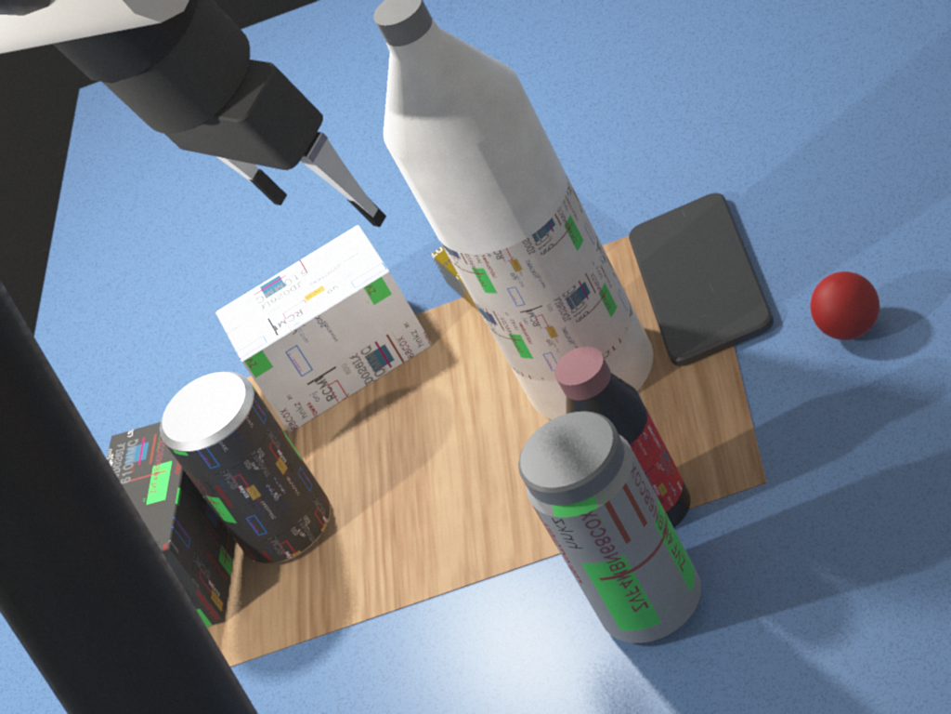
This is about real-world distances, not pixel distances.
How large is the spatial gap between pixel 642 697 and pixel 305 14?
859 mm

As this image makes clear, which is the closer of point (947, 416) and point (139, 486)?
point (947, 416)

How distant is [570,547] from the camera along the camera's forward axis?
4.191 feet

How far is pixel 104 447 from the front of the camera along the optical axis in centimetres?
166.6

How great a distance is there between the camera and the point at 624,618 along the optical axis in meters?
1.31

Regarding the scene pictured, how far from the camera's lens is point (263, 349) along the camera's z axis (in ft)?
5.07

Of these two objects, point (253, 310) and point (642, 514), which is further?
point (253, 310)

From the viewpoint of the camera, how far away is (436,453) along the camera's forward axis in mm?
1518

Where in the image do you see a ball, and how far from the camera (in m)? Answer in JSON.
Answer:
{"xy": [844, 305], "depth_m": 1.410}

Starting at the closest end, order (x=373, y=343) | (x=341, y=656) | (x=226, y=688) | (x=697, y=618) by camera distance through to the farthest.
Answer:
1. (x=226, y=688)
2. (x=697, y=618)
3. (x=341, y=656)
4. (x=373, y=343)

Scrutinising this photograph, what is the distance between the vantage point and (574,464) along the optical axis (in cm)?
125.2

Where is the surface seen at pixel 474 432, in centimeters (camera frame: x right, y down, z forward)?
(-0.1, 5.0, 151.7)

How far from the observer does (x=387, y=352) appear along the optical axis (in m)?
1.59

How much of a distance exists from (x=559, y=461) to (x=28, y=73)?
8.536ft

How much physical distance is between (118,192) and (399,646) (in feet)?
2.06

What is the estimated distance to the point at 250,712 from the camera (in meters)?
1.15

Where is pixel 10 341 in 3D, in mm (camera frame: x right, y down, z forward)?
(-202, -7, 999)

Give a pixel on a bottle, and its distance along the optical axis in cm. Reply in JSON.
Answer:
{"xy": [503, 206], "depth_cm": 136.4}

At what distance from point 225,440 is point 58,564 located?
393 mm
